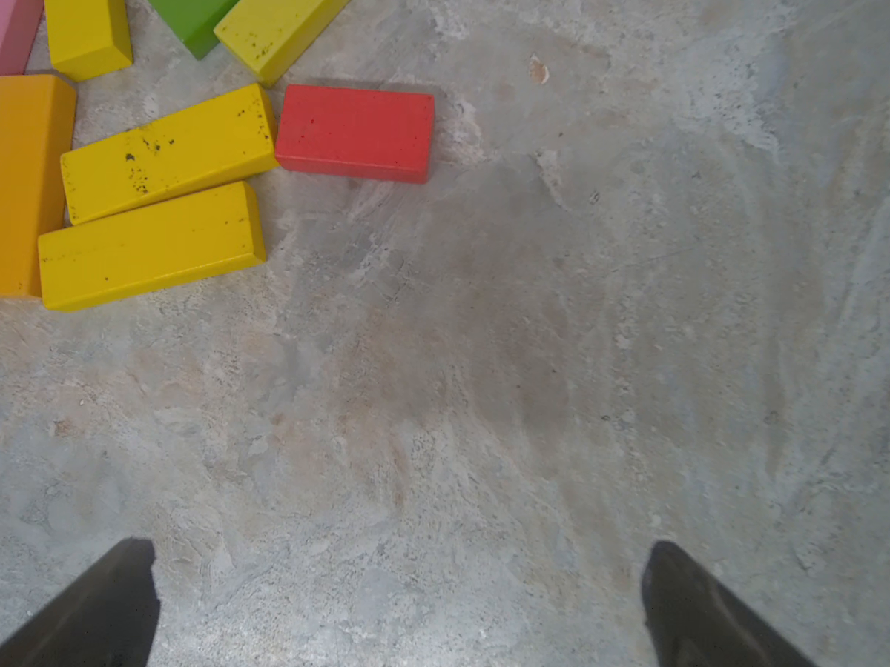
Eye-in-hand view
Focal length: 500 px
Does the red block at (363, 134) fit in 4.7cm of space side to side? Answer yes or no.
yes
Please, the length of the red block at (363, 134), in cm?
about 6.1cm
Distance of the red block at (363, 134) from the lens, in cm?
about 19.6cm
